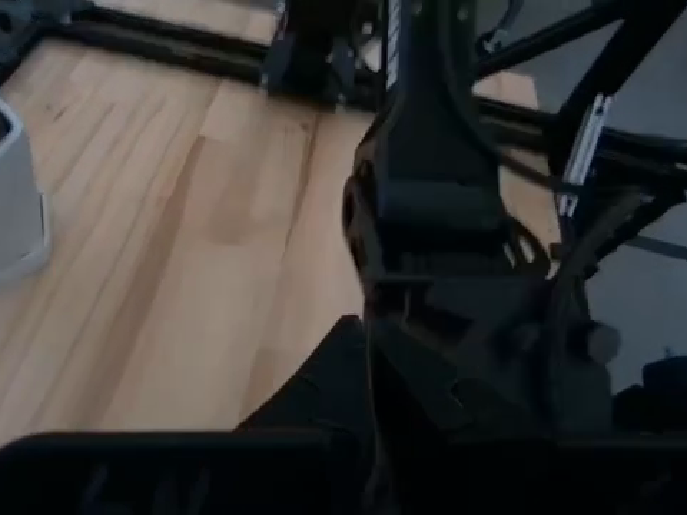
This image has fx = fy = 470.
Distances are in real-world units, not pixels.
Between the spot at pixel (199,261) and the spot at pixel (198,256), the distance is 0.6 centimetres.
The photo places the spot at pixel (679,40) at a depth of 295.0 centimetres.
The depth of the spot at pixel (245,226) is 51.4 centimetres.
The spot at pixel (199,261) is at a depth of 47.7 centimetres.
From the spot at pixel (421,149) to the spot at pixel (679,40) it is 364.1 centimetres.
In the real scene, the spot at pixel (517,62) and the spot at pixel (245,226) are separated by 39.2 centimetres, point to point.
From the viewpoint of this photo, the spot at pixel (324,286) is 49.1 centimetres away.
